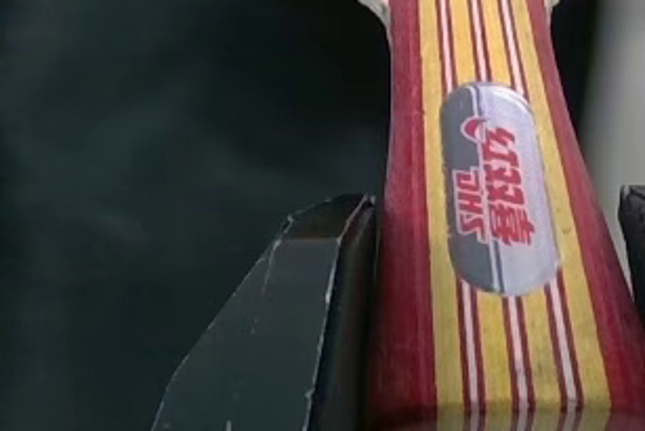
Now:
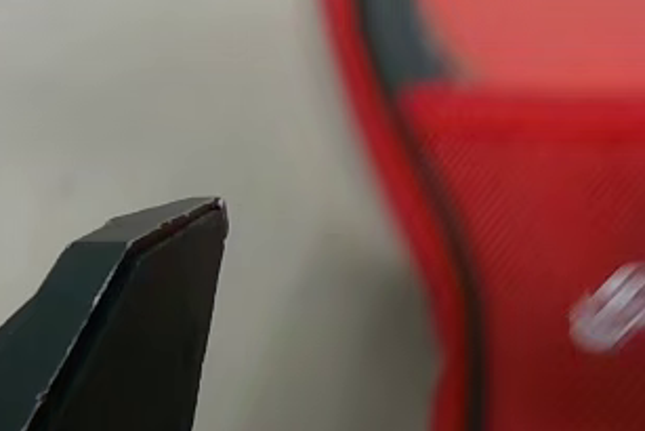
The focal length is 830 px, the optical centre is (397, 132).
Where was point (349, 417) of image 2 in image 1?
out of view
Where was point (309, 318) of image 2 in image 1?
out of view
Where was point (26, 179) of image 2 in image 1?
out of view
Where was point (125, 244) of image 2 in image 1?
on the gripper
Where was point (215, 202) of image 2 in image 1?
on the gripper
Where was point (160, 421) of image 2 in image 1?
on the gripper
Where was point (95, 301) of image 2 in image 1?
on the gripper
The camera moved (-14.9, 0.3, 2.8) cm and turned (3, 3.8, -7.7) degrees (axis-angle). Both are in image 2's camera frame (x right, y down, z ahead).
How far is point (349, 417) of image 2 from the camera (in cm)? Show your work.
In image 1: out of view, so can't triangulate
Estimated depth ~ 12.2 cm
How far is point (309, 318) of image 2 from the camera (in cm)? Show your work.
In image 1: out of view, so can't triangulate
Estimated depth ~ 13.2 cm
